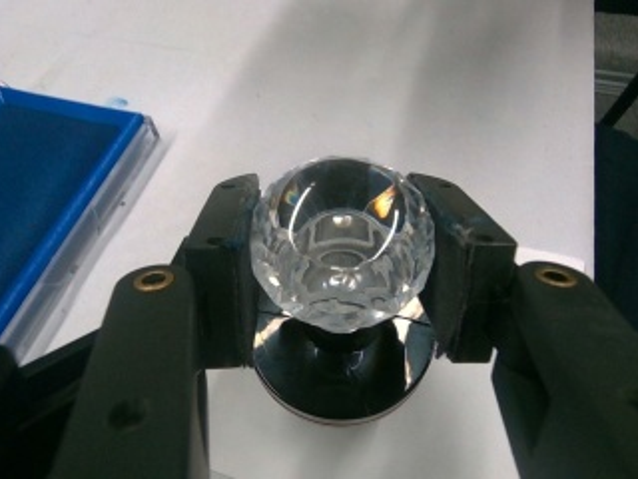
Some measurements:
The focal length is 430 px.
the spot at (204, 146) distance from lens:
20.1cm
the spot at (48, 332) camera distance:
15.9cm
the spot at (274, 454) camera depth:
13.6cm
closer one (the spot at (319, 108), the spot at (497, 196)):
the spot at (497, 196)
which farther the spot at (46, 242) or the spot at (583, 416):
the spot at (46, 242)
